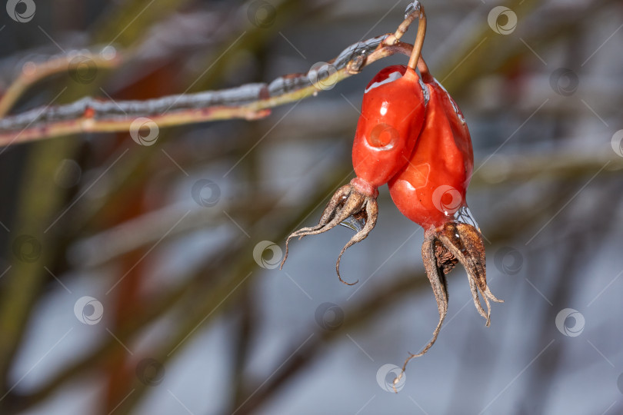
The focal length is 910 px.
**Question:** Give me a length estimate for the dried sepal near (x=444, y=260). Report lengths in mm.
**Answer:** Physically, the dried sepal near (x=444, y=260) is about 22 mm in length.

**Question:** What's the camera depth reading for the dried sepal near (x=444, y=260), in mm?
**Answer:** In this image, the depth of the dried sepal near (x=444, y=260) is roughly 118 mm.

